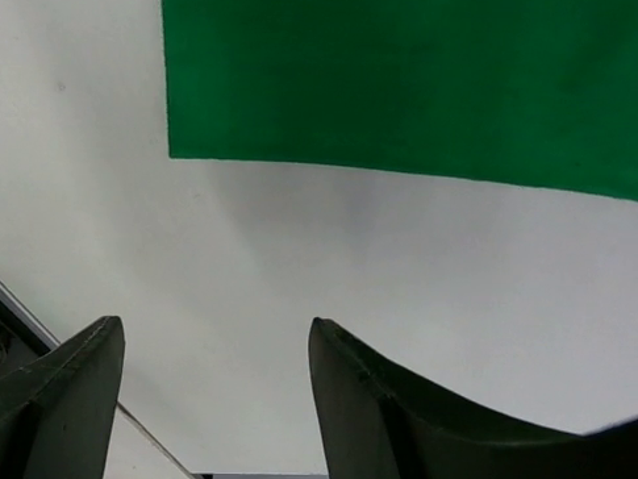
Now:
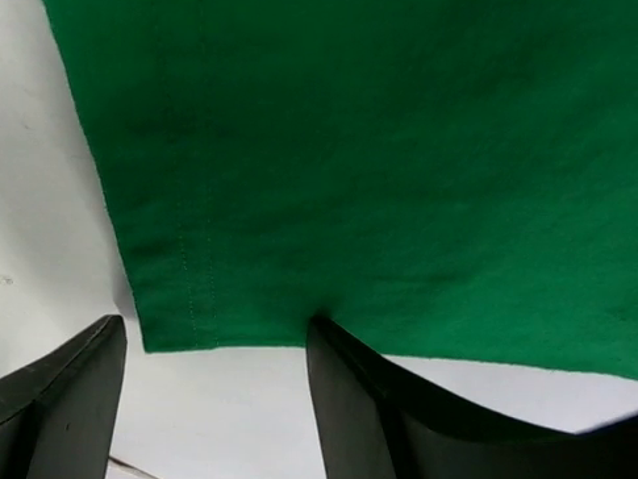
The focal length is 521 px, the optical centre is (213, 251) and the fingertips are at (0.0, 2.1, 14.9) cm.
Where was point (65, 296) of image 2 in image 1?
[107, 109]
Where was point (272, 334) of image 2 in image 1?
[287, 144]
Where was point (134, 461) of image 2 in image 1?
[139, 416]
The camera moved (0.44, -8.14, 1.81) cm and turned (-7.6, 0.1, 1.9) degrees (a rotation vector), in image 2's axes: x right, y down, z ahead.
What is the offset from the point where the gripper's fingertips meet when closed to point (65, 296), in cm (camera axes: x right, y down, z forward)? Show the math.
Match in image 1: (107, 109)
Lens distortion: small
Corrected for the turn = (107, 109) rotated by (7.6, -0.1, -1.9) degrees = (95, 35)
Disparity in y = 35 − 296 = -261 px
Pixels from centre = 35 − 251 = -216 px
Depth = (focal length × move down − pixels from centre × move ahead) ÷ disparity = (521 × (-8.14) − (-216) × 1.81) ÷ (-261) = (-4240.94 − (-390.96)) ÷ (-261) = -3849.98 ÷ (-261) = 14.8 cm
Right of the camera = (x − centre x) × depth ÷ focal length = (65 − 213) × 14.8 ÷ 521 = -4.2 cm
Down from the camera = (y − centre y) × depth ÷ focal length = (296 − 251) × 14.8 ÷ 521 = 1.3 cm
Offset = (right, down, depth) − fingertips = (-4.2, 1.3, 14.8) − (0.0, 2.1, 14.9) = (-4.2, -0.8, -0.1) cm
Between the fingers? maybe
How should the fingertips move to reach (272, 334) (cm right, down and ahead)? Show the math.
Match in image 1: (287, 144)
Lens distortion: small
Corrected for the turn = (287, 144) rotated by (7.6, -0.1, -1.9) degrees = (284, 67)
Disparity in y = 67 − 334 = -267 px
Pixels from centre = 67 − 251 = -184 px
Depth = (focal length × move down − pixels from centre × move ahead) ÷ disparity = (521 × (-8.14) − (-184) × 1.81) ÷ (-267) = (-4240.94 − (-333.04)) ÷ (-267) = -3907.9 ÷ (-267) = 14.6 cm
Right of the camera = (x − centre x) × depth ÷ focal length = (272 − 213) × 14.6 ÷ 521 = 1.7 cm
Down from the camera = (y − centre y) × depth ÷ focal length = (334 − 251) × 14.6 ÷ 521 = 2.3 cm
Offset = (right, down, depth) − fingertips = (1.7, 2.3, 14.6) − (0.0, 2.1, 14.9) = (1.7, 0.2, -0.3) cm
Between the fingers? yes
